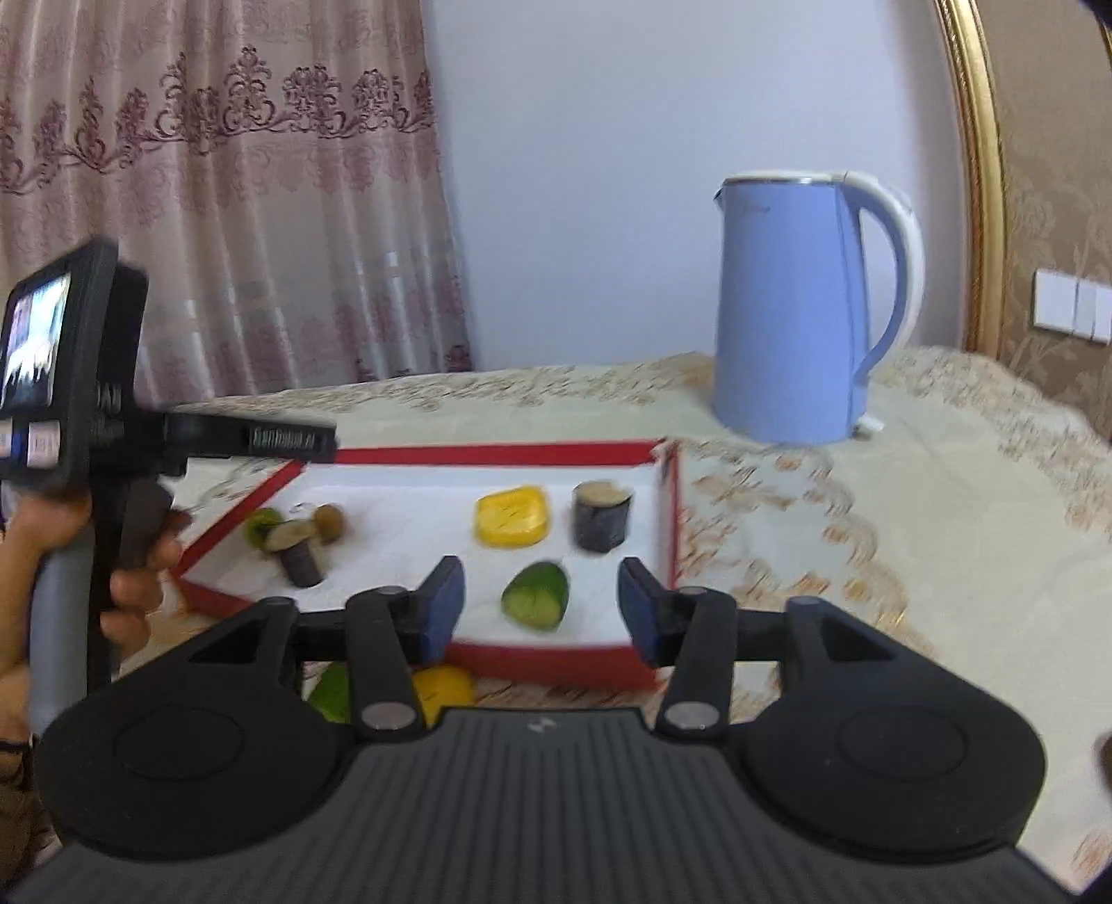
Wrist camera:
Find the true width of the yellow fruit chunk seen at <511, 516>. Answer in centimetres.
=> Best guess: 4.6 cm.
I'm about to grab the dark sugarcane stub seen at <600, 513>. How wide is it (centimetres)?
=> I'd estimate 3.3 cm.
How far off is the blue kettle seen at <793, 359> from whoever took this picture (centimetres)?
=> Approximately 38.7 cm.
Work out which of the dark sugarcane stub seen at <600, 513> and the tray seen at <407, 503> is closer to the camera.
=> the dark sugarcane stub
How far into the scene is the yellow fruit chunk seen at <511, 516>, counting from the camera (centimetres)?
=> Its depth is about 32.2 cm.
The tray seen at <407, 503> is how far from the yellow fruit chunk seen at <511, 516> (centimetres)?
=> About 10.6 cm.
